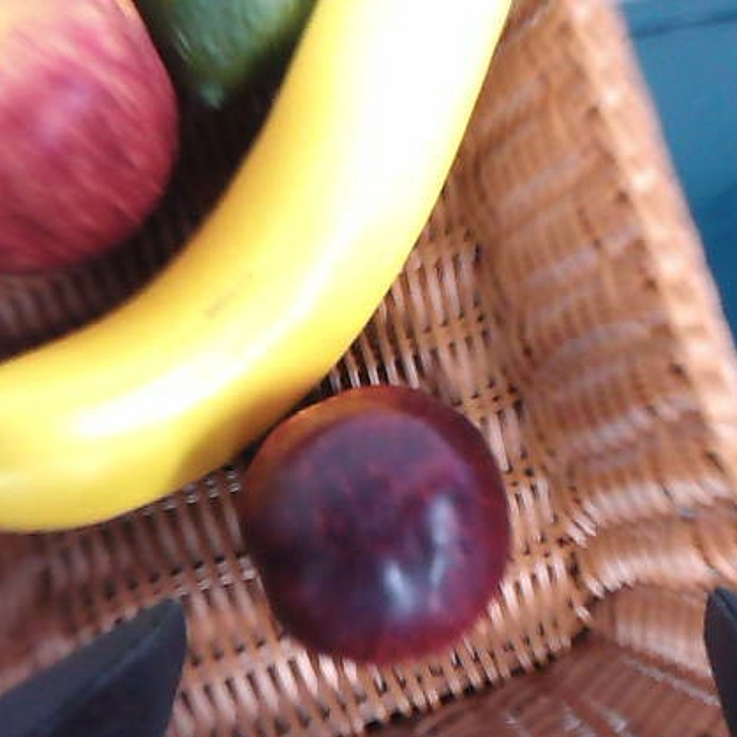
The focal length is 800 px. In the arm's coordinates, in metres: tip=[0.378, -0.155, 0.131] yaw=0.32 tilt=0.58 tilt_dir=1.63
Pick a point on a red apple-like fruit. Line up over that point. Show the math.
Red apple-like fruit: at (22, 133)
Spot straight below the gripper: (425, 611)
Offset right in the picture ≈ -0.076 m
Offset up in the picture ≈ 0.087 m
Picture right, in the arm's axes = (cos(yaw), sin(yaw)) = (cos(0.32), sin(0.32)) = (0.949, 0.315)
Picture up, in the arm's axes = (-sin(yaw), cos(yaw)) = (-0.315, 0.949)
Move = offset right × picture right + offset up × picture up = -0.076 × (0.949, 0.315) + 0.087 × (-0.315, 0.949) = (-0.100, 0.059) m
Goal = tip + move = (0.378, -0.155) + (-0.100, 0.059) = (0.278, -0.096) m
Distance to move = √((-0.100)² + 0.059²) = 0.116 m
Lined up to begin with (within 0.02 m)? 0.116 ≥ 0.02, so no
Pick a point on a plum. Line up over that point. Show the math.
Plum: at (378, 522)
Spot straight below the gripper: (425, 611)
Offset right in the picture ≈ -0.009 m
Offset up in the picture ≈ 0.017 m
Picture right, in the arm's axes = (cos(yaw), sin(yaw)) = (cos(0.32), sin(0.32)) = (0.949, 0.315)
Picture up, in the arm's axes = (-sin(yaw), cos(yaw)) = (-0.315, 0.949)
Move = offset right × picture right + offset up × picture up = -0.009 × (0.949, 0.315) + 0.017 × (-0.315, 0.949) = (-0.014, 0.013) m
Goal = tip + move = (0.378, -0.155) + (-0.014, 0.013) = (0.364, -0.142) m
Distance to move = √((-0.014)² + 0.013²) = 0.019 m
Lined up to begin with (within 0.02 m)? 0.019 < 0.02, so yes
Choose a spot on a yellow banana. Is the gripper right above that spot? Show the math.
Yellow banana: at (208, 337)
Spot straight below the gripper: (425, 611)
Offset right in the picture ≈ -0.044 m
Offset up in the picture ≈ 0.057 m
Picture right, in the arm's axes = (cos(yaw), sin(yaw)) = (cos(0.32), sin(0.32)) = (0.949, 0.315)
Picture up, in the arm's axes = (-sin(yaw), cos(yaw)) = (-0.315, 0.949)
Move = offset right × picture right + offset up × picture up = -0.044 × (0.949, 0.315) + 0.057 × (-0.315, 0.949) = (-0.060, 0.040) m
Goal = tip + move = (0.378, -0.155) + (-0.060, 0.040) = (0.318, -0.115) m
Distance to move = √((-0.060)² + 0.040²) = 0.072 m
Lined up (within 0.02 m)? 0.072 ≥ 0.02, so no
